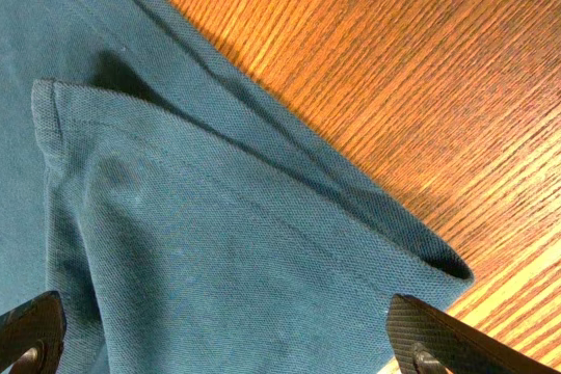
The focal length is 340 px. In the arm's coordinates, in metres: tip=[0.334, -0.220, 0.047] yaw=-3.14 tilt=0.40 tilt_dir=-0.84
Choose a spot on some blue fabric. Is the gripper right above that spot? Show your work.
Blue fabric: at (233, 249)
Where the gripper would land: (268, 248)
Error right in the image ~ -0.016 m
Error up in the image ~ -0.003 m
Image right, in the arm's axes = (cos(yaw), sin(yaw)) = (cos(-3.14), sin(-3.14)) = (-1.000, -0.002)
Image up, in the arm's axes = (-sin(yaw), cos(yaw)) = (0.002, -1.000)
Move = error right * image right + error up * image up = -0.016 * (-1.000, -0.002) + (-0.003) * (0.002, -1.000) = (0.016, 0.003) m
Target = tip + move = (0.334, -0.220) + (0.016, 0.003) = (0.350, -0.217) m
Distance to move = sqrt(0.016**2 + 0.003**2) = 0.016 m
Lined up (within 0.02 m)? 0.016 < 0.02, so yes
